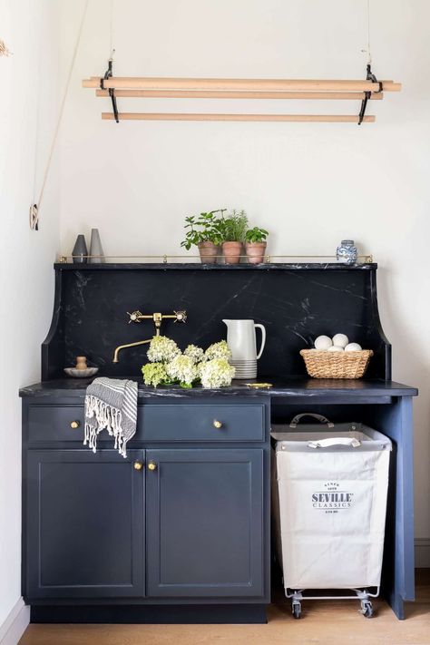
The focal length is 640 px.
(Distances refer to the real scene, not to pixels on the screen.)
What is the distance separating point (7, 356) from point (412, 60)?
2.39 metres

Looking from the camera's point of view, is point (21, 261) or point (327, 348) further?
point (327, 348)

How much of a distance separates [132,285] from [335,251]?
1.01 m

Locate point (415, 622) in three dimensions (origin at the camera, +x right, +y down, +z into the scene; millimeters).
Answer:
(803, 1201, 2541)

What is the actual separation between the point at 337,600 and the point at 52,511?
127cm

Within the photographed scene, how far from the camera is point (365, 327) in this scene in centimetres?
312

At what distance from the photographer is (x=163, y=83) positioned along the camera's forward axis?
2.63 m

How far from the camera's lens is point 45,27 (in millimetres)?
2824

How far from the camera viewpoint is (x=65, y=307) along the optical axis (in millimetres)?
3092

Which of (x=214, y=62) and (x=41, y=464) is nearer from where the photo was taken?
(x=41, y=464)

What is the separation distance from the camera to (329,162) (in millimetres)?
3150

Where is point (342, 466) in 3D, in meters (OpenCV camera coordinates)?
(0.51, 0.58, 2.55)

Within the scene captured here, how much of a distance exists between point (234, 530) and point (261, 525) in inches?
4.3

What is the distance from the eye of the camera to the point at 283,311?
10.2 feet

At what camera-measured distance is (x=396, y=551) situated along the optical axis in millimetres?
2568

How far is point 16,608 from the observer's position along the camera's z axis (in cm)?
238

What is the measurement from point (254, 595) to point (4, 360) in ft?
4.33

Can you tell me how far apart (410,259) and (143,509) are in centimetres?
175

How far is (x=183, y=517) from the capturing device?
2479mm

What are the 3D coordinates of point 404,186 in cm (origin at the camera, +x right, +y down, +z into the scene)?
(94, -67, 315)
